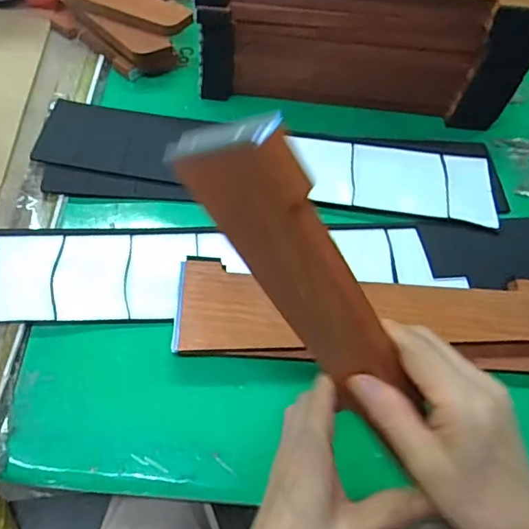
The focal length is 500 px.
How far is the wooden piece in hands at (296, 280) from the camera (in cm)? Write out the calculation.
Opposite edges: (271, 113), (423, 414)
True size ≈ 17.7 cm
Size in the image = √((423 − 271)² + (414 − 113)²) = 337 px
Distance from the camera = focal length × true size / size in the image = 500 × 17.7 / 337 = 26.3 cm
